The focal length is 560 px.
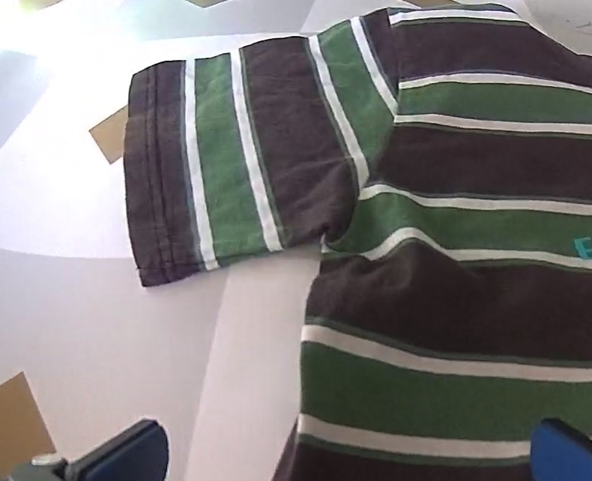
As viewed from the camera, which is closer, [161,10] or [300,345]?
[300,345]

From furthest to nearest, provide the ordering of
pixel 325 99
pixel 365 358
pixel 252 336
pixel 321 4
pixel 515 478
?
pixel 321 4
pixel 325 99
pixel 252 336
pixel 365 358
pixel 515 478

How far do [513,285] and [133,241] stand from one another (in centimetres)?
16.4

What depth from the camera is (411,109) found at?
0.899 feet

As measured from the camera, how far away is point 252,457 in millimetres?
184

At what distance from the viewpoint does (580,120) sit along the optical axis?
0.26 meters

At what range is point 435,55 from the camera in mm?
294

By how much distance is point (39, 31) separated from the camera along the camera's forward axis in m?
0.41

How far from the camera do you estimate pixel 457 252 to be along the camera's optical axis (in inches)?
8.67

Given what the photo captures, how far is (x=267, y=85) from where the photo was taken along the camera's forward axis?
306mm

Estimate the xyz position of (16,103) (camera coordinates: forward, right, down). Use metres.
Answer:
(0.339, -0.190, -0.096)

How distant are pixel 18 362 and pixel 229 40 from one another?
0.25m

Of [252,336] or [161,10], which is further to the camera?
[161,10]

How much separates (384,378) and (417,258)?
5.3 cm

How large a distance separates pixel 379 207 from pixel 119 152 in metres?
0.15

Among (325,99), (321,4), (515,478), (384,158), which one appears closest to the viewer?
(515,478)

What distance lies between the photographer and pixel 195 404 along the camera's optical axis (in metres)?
0.20

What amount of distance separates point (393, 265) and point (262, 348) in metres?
0.06

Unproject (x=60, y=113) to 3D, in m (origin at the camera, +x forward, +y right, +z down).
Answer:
(0.331, -0.151, -0.083)

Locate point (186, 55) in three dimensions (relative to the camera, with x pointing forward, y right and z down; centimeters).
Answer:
(35.7, -7.4, -12.4)

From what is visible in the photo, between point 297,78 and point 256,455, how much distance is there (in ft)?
0.68

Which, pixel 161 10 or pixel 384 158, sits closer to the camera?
pixel 384 158

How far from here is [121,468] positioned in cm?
11.1
